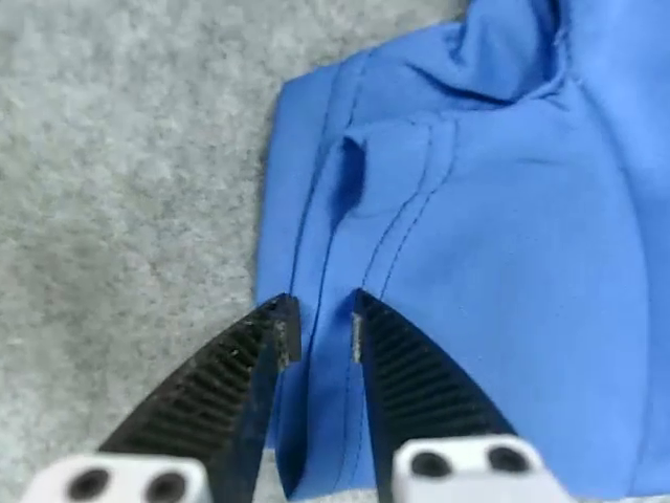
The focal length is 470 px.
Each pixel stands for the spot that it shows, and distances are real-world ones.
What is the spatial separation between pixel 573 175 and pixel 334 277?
0.202 feet

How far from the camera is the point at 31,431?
134mm

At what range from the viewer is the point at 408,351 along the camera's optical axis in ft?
0.337

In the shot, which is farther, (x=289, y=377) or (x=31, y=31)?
(x=289, y=377)

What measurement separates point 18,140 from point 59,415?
0.250ft

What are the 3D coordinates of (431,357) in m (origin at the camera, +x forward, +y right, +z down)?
(0.100, 0.021, 0.024)

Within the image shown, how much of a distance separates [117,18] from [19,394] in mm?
101

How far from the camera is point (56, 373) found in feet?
0.418

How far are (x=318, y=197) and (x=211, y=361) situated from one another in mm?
43

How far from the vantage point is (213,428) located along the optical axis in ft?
0.285

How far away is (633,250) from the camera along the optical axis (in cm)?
11.9

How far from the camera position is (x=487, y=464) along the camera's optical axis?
0.245ft

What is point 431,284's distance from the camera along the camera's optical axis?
0.396 feet

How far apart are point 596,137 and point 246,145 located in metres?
0.080

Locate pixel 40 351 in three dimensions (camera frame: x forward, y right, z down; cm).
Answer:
(12.4, -7.5, 2.8)

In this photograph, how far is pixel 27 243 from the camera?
0.113 m

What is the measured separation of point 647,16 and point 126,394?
0.156 meters

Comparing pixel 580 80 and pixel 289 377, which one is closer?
pixel 580 80

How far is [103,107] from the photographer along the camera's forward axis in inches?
4.02

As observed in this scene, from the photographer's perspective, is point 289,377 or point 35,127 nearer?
point 35,127

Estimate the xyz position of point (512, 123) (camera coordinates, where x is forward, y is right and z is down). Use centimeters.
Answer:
(10.7, 4.1, -2.7)
